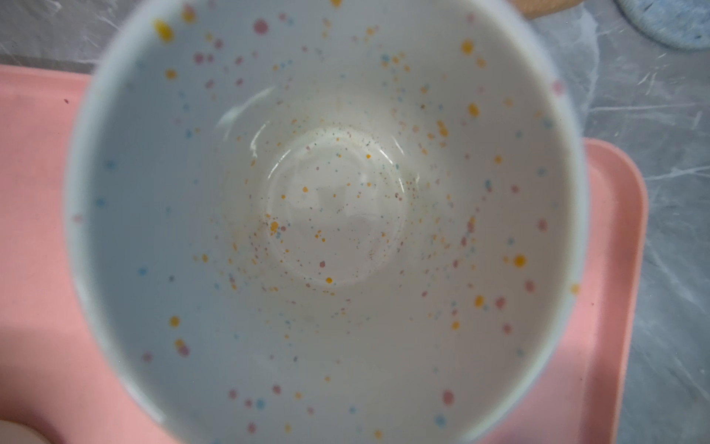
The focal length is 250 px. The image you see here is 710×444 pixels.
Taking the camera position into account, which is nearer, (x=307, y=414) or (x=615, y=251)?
(x=307, y=414)

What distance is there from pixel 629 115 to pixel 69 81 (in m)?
0.306

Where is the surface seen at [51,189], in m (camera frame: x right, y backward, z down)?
(-0.158, -0.133, -0.013)

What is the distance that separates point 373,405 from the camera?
64 mm

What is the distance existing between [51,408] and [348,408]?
7.37 inches

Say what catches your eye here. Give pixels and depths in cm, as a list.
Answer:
- speckled mug [326,215]: 12.7 cm

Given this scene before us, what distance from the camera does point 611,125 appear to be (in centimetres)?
14.5

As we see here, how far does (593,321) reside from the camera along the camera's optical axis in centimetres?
14.5

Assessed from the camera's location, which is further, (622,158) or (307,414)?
(622,158)

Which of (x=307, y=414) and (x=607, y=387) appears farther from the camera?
(x=607, y=387)

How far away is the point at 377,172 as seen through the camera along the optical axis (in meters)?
0.127

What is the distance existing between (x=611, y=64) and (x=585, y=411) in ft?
0.622

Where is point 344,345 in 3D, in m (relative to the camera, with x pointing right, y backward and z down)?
(-0.001, -0.087, 0.042)

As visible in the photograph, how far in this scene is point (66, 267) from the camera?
0.444ft

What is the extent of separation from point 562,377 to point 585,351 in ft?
0.064

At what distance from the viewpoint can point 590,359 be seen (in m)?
0.145

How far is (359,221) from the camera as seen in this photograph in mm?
128

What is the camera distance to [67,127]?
0.132 m
